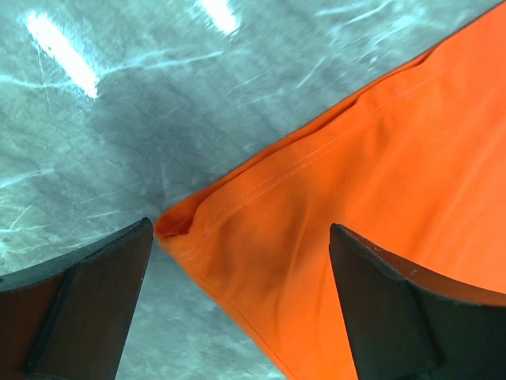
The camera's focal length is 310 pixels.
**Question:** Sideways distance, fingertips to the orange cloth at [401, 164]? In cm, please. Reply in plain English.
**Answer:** 9.8 cm to the right, roughly.

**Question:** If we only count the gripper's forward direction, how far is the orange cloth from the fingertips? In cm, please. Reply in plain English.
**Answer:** 5.5 cm in the pointing direction.

